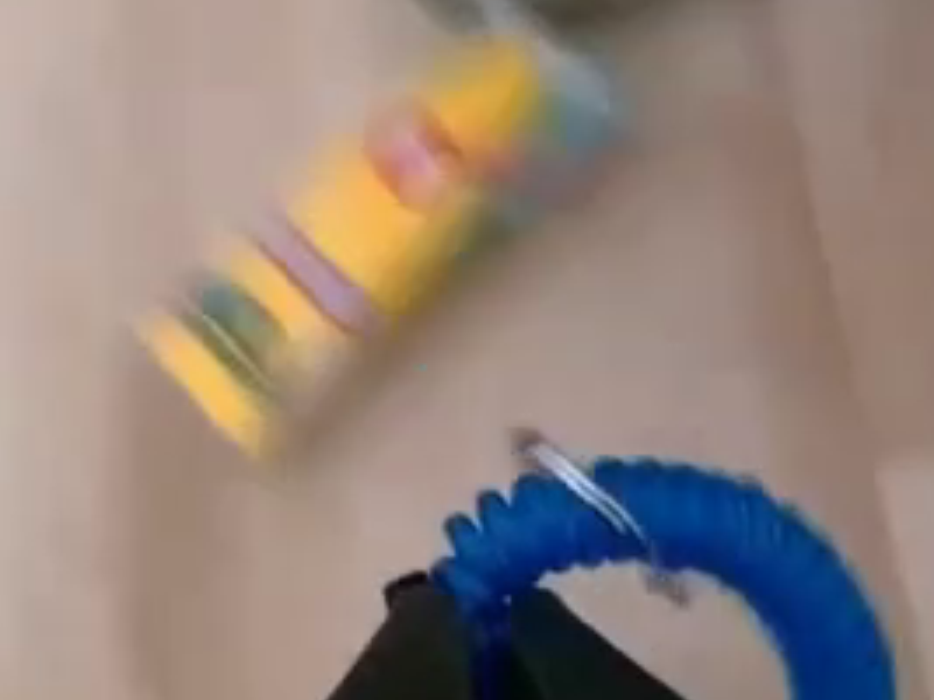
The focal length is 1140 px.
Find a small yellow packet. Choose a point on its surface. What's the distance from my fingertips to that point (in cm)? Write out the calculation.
Where the fingertips would meet: pixel (485, 649), depth ~ 11.0 cm
Small yellow packet: pixel (477, 155), depth ~ 20.6 cm
Forward = object depth - fingertip depth = 20.6 - 11.0 = 9.6 cm
Right of the fingertips ~ 0.8 cm
Down from the fingertips ~ -7.3 cm
Total distance = sqrt(forward**2 + right**2 + down**2) = sqrt(9.6**2 + 0.8**2 + (-7.3)**2) = 12.1 cm
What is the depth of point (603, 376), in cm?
20.7
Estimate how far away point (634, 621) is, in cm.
19.4
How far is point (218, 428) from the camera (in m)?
0.230
